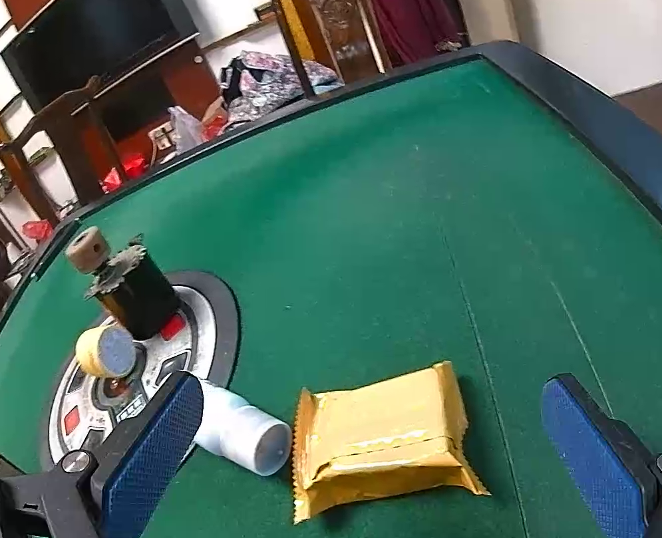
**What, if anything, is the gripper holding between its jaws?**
The gripper isn't holding anything; its jaws are open.

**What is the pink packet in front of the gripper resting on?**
The packet is gold rather than pink, and it rests on the table's felt-like surface.

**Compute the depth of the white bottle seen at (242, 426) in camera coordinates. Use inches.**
7.1 inches

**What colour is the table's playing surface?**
Green

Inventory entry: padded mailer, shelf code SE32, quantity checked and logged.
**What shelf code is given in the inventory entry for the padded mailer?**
Shelf code SE32

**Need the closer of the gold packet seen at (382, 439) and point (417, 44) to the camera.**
the gold packet seen at (382, 439)

